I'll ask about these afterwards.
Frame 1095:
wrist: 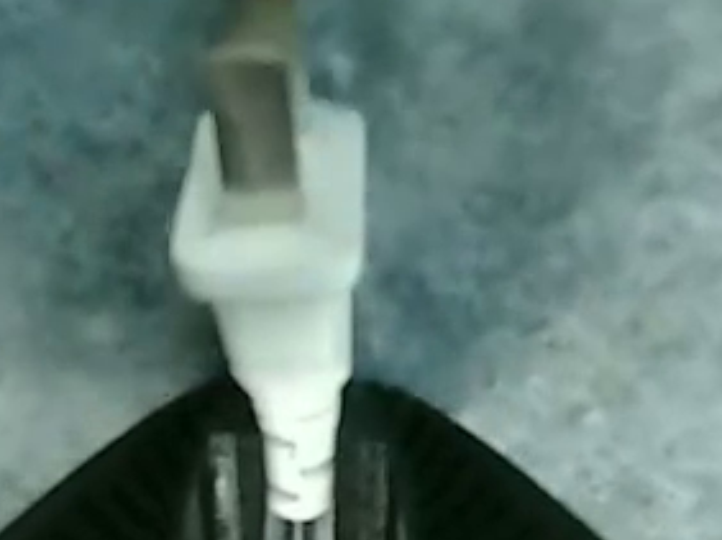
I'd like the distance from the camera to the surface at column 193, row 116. 0.105 m
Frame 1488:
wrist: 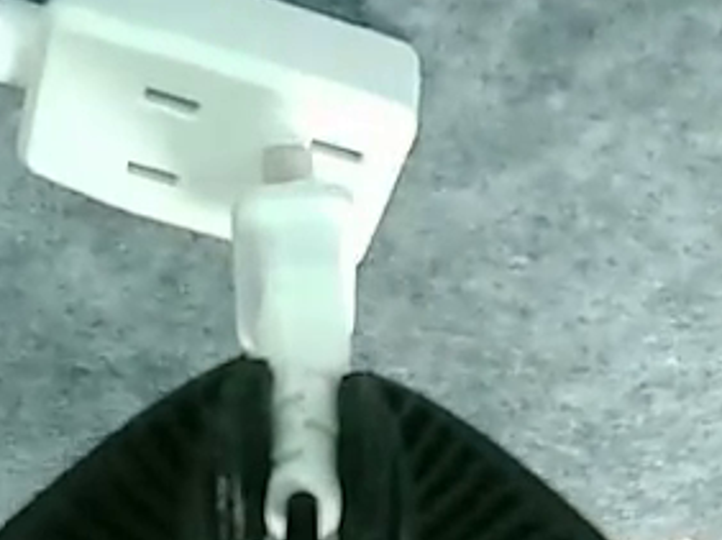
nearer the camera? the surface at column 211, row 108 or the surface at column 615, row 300 The surface at column 211, row 108
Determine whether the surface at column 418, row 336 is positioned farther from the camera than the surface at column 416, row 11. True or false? True
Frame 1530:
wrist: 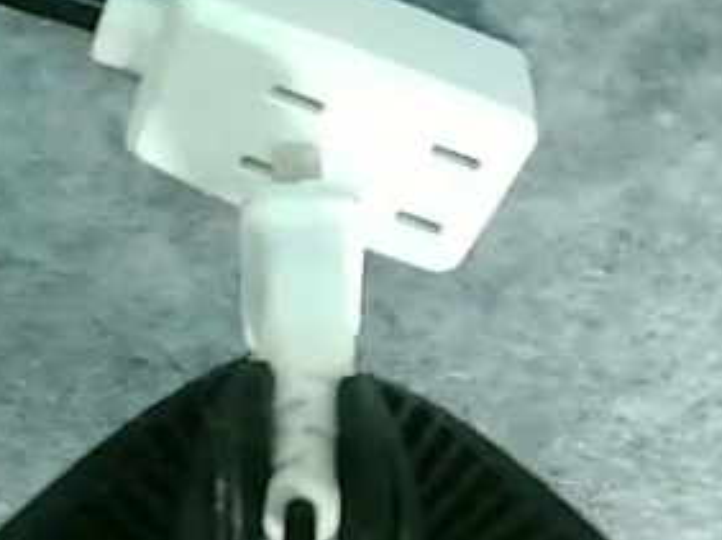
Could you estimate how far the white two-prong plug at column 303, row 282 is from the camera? 0.133 m
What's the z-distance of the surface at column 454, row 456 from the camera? 0.114 m
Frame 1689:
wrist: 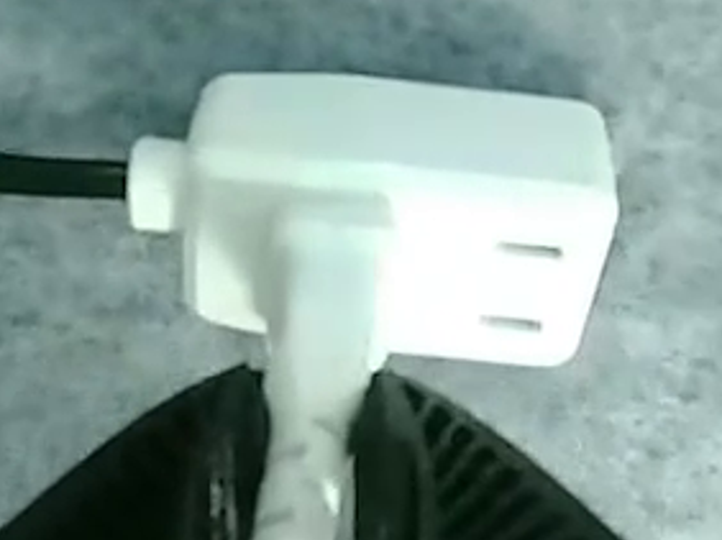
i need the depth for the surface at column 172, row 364 0.144 m
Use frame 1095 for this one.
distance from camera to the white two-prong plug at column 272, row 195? 0.088 m
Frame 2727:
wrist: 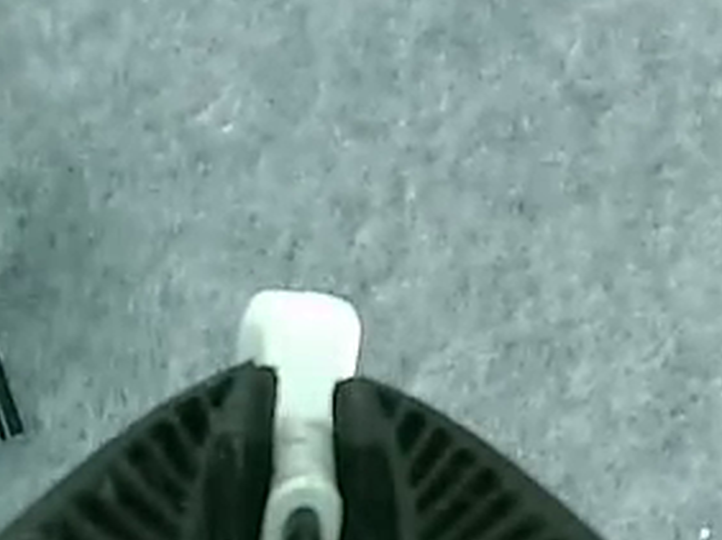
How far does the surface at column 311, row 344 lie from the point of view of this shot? 0.146 m
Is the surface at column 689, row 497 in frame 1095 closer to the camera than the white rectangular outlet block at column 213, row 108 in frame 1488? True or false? True
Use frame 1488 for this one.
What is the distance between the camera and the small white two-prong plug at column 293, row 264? 0.133 m
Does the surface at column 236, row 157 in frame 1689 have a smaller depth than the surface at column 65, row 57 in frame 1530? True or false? True
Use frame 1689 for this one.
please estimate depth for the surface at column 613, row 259 0.137 m
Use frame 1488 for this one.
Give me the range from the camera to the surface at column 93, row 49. 0.143 m
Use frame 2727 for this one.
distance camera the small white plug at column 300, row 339 0.147 m
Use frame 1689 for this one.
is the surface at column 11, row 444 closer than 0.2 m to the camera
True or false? True
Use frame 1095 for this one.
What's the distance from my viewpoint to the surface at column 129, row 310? 0.113 m
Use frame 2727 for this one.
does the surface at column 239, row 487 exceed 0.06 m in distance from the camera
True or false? True
